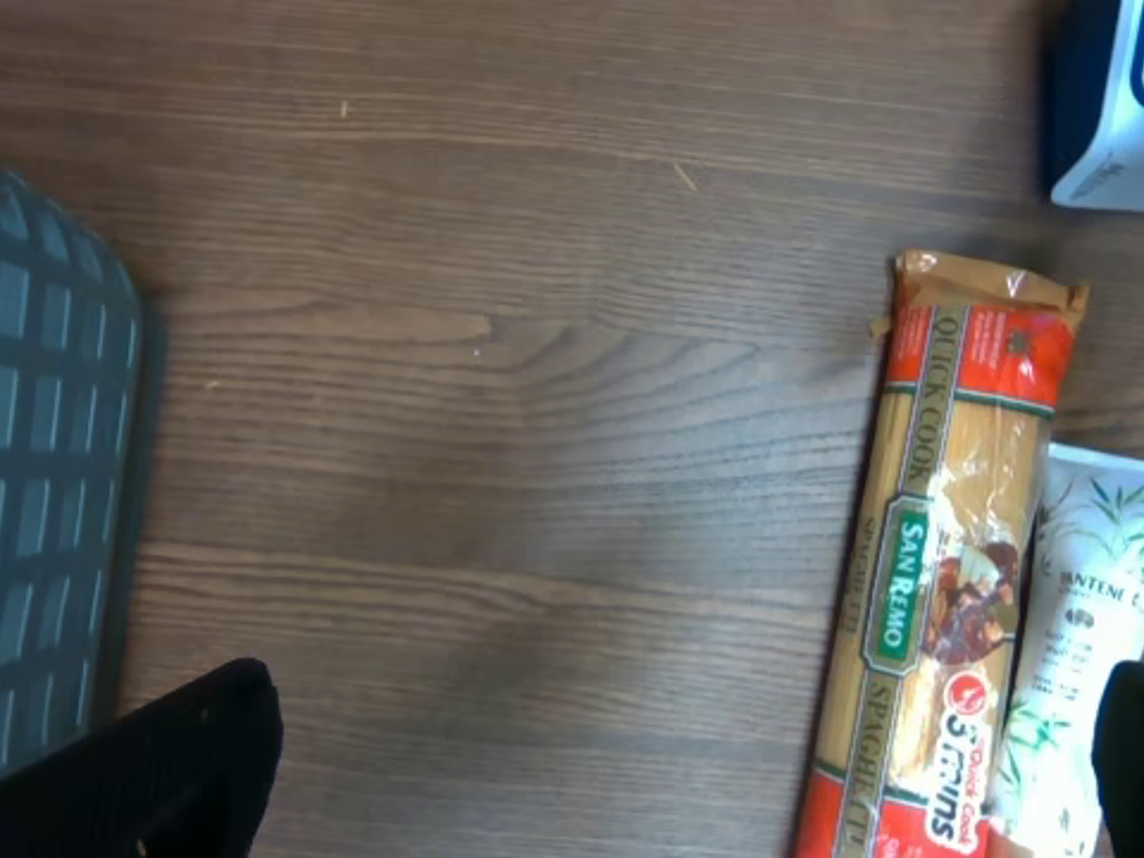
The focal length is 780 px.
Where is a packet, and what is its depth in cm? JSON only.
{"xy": [985, 322], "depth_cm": 36.1}
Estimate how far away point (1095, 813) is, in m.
0.086
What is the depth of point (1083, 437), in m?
0.400
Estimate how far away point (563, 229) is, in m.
0.391
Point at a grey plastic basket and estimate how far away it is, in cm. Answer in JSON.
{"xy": [32, 320], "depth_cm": 27.1}
